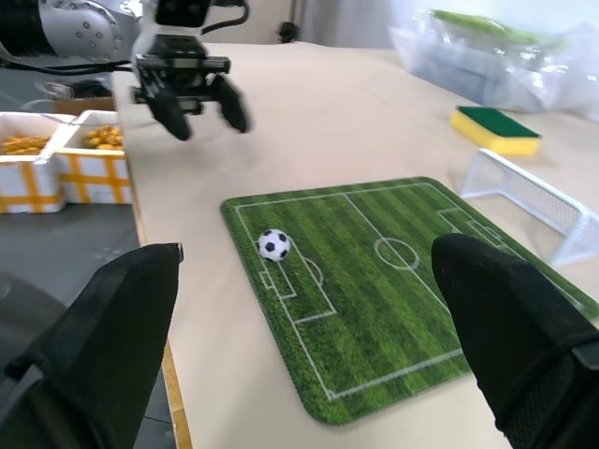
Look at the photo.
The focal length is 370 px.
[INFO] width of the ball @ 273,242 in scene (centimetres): 2.3
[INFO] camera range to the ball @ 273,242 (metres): 0.256
